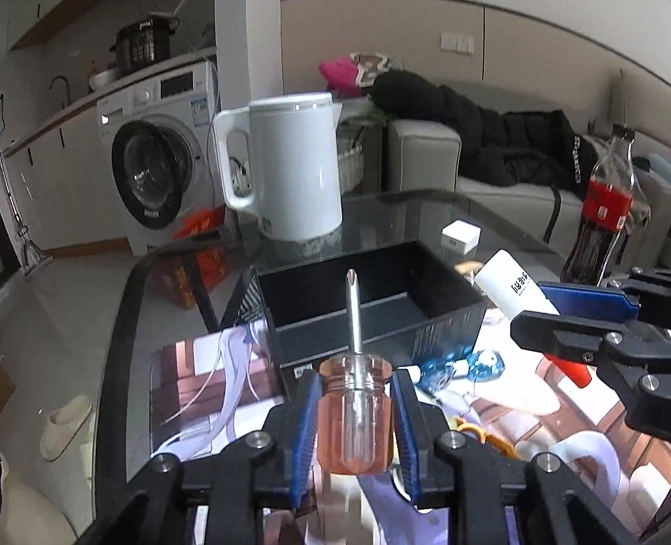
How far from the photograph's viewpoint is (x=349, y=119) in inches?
48.35

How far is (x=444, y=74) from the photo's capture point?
134.6 centimetres

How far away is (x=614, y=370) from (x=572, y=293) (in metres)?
0.056

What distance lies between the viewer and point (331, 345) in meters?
0.307

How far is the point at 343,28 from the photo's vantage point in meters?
1.268

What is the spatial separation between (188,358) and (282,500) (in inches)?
11.16

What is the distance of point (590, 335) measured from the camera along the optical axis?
0.099 m

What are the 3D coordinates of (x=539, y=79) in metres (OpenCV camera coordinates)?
(1.078, -1.092, 1.246)

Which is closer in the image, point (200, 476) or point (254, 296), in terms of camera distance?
point (200, 476)

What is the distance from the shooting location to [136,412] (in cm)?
24.7

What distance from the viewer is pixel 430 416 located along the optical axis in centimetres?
8.5

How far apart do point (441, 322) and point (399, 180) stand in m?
0.825

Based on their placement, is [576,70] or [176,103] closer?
[176,103]

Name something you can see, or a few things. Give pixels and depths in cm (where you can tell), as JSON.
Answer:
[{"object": "open black box", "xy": [437, 314]}, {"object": "picture mat", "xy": [213, 398], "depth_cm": 26.1}, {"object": "small white cube", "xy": [461, 236], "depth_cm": 44.9}, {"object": "white kettle", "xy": [291, 169], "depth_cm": 45.1}, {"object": "cola bottle", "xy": [603, 216], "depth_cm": 26.8}, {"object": "screwdriver", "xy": [355, 418], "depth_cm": 9.7}]

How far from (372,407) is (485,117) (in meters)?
1.368

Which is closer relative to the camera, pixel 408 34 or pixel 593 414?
pixel 593 414

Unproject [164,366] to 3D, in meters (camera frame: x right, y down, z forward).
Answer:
(-0.183, 0.096, 0.292)

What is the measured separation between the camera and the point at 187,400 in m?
0.259
